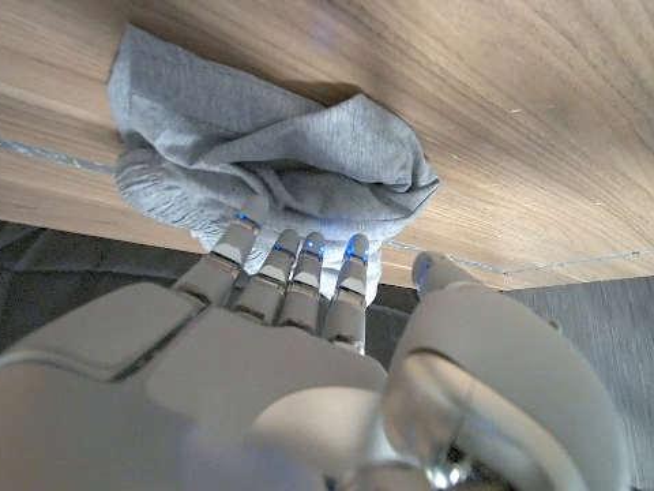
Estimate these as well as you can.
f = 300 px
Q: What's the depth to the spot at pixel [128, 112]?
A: 17.5cm
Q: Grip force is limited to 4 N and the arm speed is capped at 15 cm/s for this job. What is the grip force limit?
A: The grip force limit is 4 N.
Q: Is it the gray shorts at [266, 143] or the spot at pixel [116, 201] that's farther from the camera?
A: the spot at pixel [116, 201]
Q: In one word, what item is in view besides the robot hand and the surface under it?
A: Clothing
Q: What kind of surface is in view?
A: It is a surface with a brown wood-grain finish.
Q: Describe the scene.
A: A pale robotic hand with small blue lights on its fingers reaches toward a crumpled piece of gray cloth with a gathered edge. The cloth lies on a wood-grain surface, partly hanging over its edge. A dark floor is visible beyond the edge.
